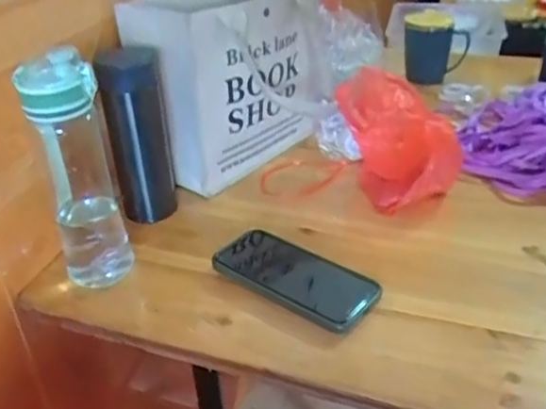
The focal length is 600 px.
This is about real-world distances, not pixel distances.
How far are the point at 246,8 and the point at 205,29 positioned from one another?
53 millimetres

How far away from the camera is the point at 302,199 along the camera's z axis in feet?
2.496

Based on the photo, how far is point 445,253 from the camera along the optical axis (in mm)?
637

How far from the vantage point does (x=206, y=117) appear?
72.5cm

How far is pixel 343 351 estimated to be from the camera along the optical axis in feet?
1.713

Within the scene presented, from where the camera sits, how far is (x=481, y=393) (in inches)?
18.74

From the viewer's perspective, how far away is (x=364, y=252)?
0.633 m

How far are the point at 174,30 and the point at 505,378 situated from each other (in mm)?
485

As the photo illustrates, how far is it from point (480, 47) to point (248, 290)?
1.388 metres

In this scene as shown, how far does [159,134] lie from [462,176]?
1.249 feet

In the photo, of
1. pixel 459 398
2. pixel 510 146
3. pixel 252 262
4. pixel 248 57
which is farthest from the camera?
pixel 252 262

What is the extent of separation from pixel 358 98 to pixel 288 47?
0.119 metres

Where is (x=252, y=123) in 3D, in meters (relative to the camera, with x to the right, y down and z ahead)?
(-0.027, -0.104, 0.765)

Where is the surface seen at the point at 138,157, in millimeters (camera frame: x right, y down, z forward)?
(-155, -54, 681)

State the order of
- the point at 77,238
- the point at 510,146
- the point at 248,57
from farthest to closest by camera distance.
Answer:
the point at 510,146 > the point at 248,57 > the point at 77,238

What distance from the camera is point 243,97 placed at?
731 mm

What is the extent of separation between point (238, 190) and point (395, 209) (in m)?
0.200

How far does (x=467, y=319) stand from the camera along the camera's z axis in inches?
21.64

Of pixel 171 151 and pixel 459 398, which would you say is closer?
pixel 459 398

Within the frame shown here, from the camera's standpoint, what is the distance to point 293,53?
78.0 centimetres

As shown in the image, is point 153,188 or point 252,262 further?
point 252,262

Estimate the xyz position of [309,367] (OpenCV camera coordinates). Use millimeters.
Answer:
(31, 138, 505)

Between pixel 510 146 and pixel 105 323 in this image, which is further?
pixel 510 146
